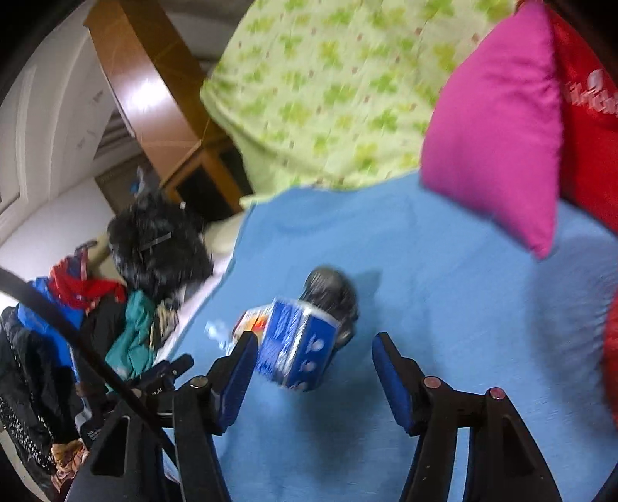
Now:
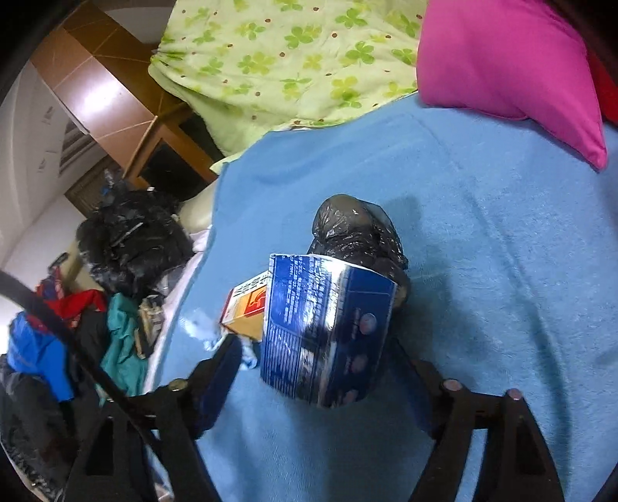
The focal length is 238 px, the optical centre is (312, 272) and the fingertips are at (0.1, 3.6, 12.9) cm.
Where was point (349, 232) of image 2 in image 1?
[325, 292]
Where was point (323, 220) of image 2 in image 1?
[311, 281]
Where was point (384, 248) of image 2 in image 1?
[343, 304]
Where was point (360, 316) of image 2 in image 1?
[315, 340]
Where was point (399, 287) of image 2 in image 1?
[345, 329]
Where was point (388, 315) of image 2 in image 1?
[330, 343]
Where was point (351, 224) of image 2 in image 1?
[327, 287]
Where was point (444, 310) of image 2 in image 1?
[369, 350]
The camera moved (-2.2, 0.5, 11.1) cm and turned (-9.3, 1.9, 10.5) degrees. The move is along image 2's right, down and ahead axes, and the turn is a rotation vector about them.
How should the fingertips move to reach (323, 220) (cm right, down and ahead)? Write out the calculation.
Match in image 1: (311, 281)
Lens distortion: small
Without the rotation = (311, 281) rotated by (9.3, -1.9, -10.5) degrees = (301, 243)
Shift in y = 243 − 220 = 23 px
Pixels from centre = 243 − 272 = -29 px
Depth = (focal length × move down − pixels from centre × move ahead) ÷ shift = (238 × 0.5 − (-29) × 11.1) ÷ 23 = (119 − (-321.9)) ÷ 23 = 440.9 ÷ 23 = 19.2 cm
Right of the camera = (x − centre x) × depth ÷ focal length = (323 − 312) × 19.2 ÷ 238 = 0.9 cm
Down from the camera = (y − centre y) × depth ÷ focal length = (220 − 272) × 19.2 ÷ 238 = -4.2 cm
Offset = (right, down, depth) − fingertips = (0.9, -4.2, 19.2) − (0.1, 3.6, 12.9) = (0.8, -7.8, 6.3) cm
Would the fingertips close on that exact spot? no
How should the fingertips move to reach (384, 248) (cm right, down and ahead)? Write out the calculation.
Match in image 1: (343, 304)
Lens distortion: small
Without the rotation = (343, 304) rotated by (9.3, -1.9, -10.5) degrees = (337, 260)
Shift in x = 337 − 384 = -47 px
Pixels from centre = 337 − 312 = 25 px
Depth = (focal length × move right − pixels from centre × move ahead) ÷ shift = (238 × (-2.2) − 25 × 11.1) ÷ (-47) = (-523.6 − 277.5) ÷ (-47) = -801.1 ÷ (-47) = 17.0 cm
Right of the camera ≈ 5.4 cm
Down from the camera ≈ -1.8 cm
Offset = (right, down, depth) − fingertips = (5.4, -1.8, 17.0) − (0.1, 3.6, 12.9) = (5.3, -5.4, 4.1) cm
Would the fingertips close on that exact spot? no
